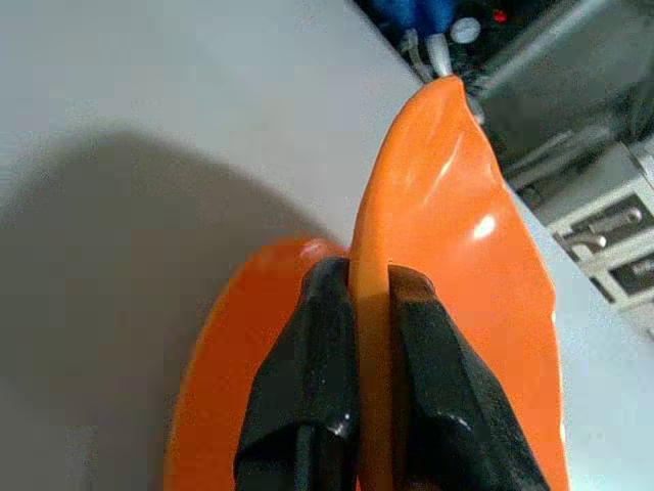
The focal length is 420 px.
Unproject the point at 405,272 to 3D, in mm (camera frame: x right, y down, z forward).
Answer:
(15, 6, 84)

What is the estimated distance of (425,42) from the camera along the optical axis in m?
0.63

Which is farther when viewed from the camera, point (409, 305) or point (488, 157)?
point (488, 157)

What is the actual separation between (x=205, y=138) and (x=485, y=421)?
189 millimetres

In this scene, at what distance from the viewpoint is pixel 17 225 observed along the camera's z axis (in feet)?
0.42

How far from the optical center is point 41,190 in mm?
137

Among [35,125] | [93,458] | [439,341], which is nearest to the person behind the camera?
[439,341]

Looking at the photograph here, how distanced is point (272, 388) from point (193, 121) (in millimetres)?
179

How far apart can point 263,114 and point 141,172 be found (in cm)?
10.7

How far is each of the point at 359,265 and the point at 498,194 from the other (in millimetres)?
142

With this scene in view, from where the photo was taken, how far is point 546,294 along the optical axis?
0.23 meters

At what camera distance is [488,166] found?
182 millimetres

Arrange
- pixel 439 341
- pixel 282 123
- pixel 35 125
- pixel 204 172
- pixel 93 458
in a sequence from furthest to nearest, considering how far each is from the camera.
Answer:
pixel 282 123 → pixel 204 172 → pixel 35 125 → pixel 93 458 → pixel 439 341

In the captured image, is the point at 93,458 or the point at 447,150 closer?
the point at 93,458

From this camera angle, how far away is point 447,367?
62 millimetres

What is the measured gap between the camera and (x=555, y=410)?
0.21 meters

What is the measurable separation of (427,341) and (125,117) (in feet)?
0.55

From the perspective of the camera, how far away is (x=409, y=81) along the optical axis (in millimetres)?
507

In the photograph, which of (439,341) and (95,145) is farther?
(95,145)

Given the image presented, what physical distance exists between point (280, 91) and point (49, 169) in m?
0.17

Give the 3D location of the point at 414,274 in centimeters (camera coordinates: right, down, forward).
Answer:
(1.7, 0.6, 8.4)

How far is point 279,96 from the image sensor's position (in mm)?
280

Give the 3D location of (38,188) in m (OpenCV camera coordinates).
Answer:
(-0.096, -0.018, 0.136)
